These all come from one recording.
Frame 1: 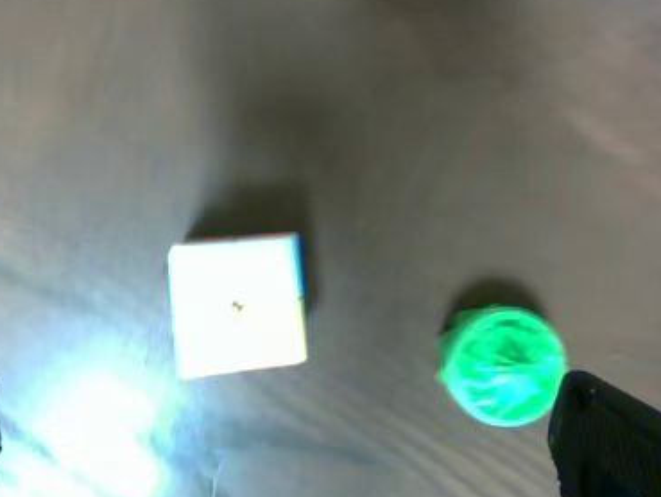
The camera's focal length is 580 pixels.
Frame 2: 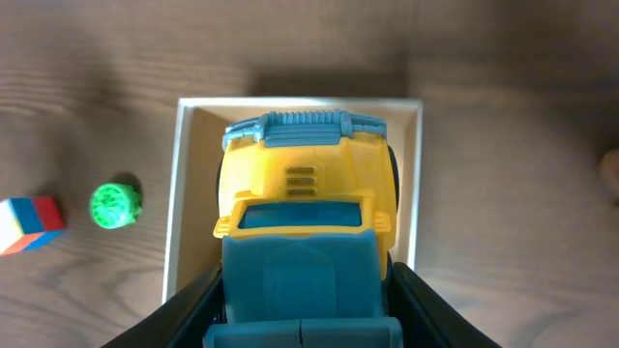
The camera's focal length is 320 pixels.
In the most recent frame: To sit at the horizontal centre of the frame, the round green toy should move right.
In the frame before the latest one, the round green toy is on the right.
